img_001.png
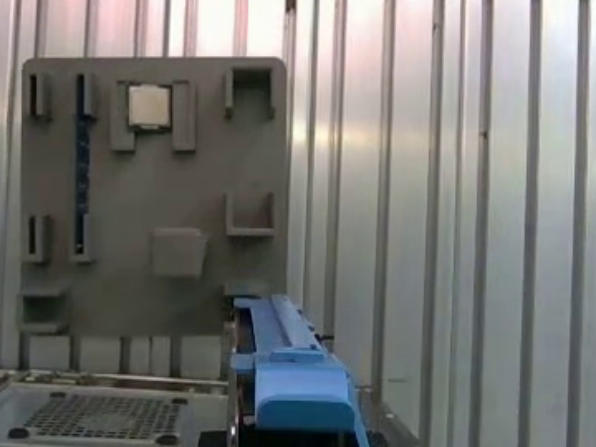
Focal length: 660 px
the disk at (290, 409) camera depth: 12.3 cm.
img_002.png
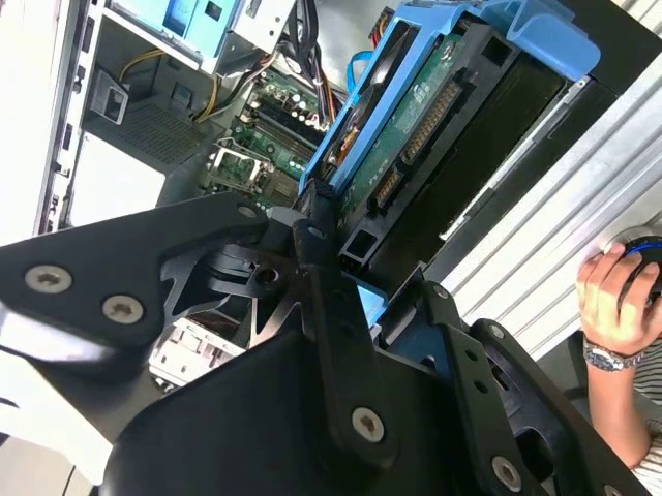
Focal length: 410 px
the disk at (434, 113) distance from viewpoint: 10.6 cm.
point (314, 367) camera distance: 7.2 cm.
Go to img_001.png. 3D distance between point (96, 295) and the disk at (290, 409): 40.5 cm.
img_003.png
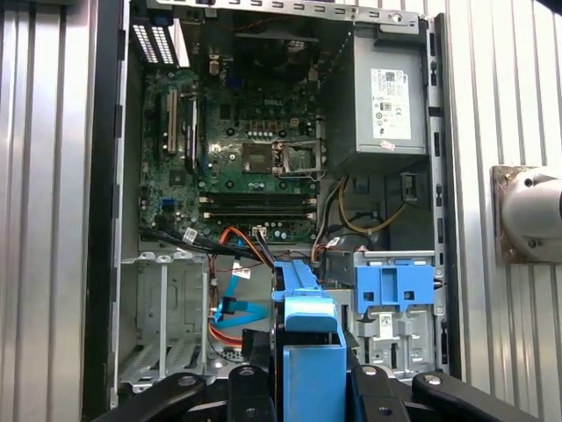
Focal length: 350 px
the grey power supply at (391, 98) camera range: 37.7 cm.
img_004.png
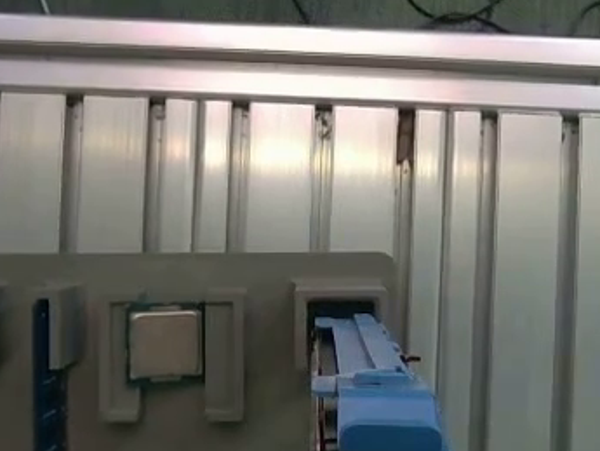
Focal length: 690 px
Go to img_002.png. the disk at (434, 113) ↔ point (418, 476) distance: 8.3 cm.
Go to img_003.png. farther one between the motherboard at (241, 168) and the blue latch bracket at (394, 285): The motherboard.
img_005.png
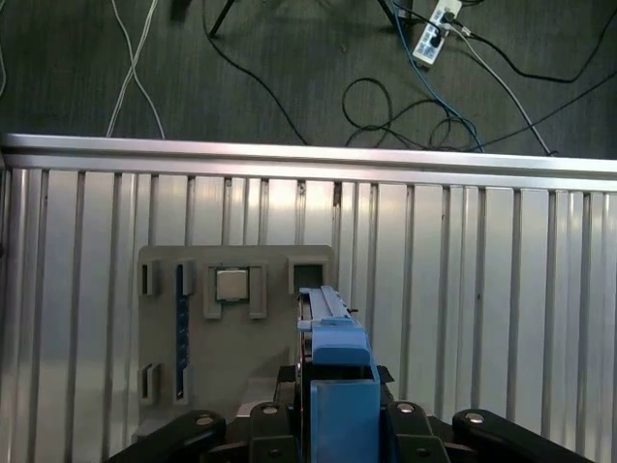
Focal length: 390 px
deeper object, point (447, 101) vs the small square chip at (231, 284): Point (447, 101).
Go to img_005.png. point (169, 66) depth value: 127.5 cm.
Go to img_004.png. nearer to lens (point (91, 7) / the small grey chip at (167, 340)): The small grey chip at (167, 340).
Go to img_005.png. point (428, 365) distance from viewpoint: 41.8 cm.
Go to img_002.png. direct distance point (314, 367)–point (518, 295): 55.9 cm.
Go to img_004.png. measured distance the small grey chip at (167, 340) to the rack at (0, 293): 8.1 cm.
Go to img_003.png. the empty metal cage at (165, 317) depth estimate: 32.9 cm.
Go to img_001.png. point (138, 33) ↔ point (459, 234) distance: 30.4 cm.
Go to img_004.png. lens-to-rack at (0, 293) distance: 32.1 cm.
